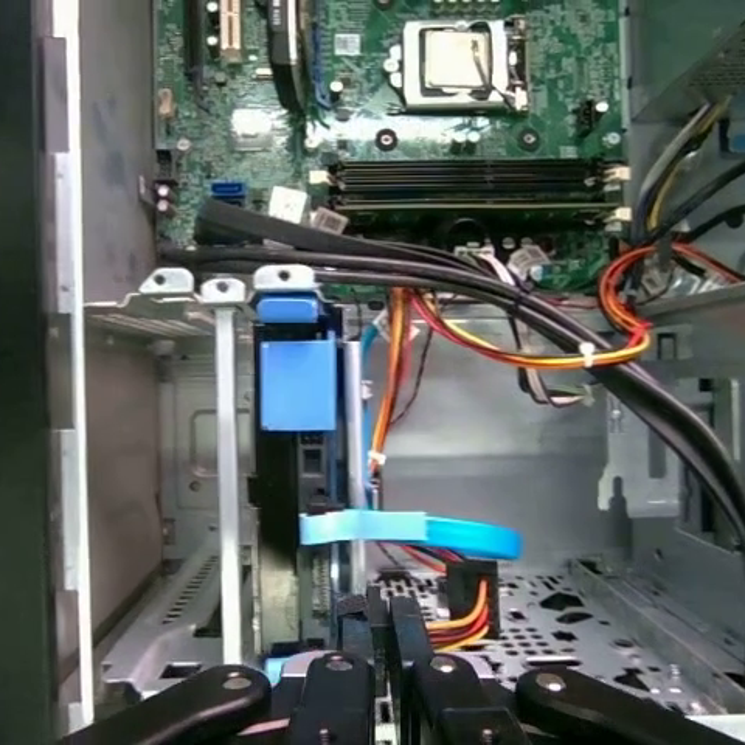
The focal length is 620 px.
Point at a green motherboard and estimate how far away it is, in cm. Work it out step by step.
Position in the image: (227, 131)
Edge pixels: (157, 123), (623, 123)
Apparent size = 623 − 157 = 466 px
Actual size ≈ 24.3 cm
Distance from the camera = focal length × actual size ÷ apparent size = 620 × 24.3 ÷ 466 = 32.3 cm
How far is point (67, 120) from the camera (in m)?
0.17
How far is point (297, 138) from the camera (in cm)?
31.7
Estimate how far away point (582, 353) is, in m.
0.23
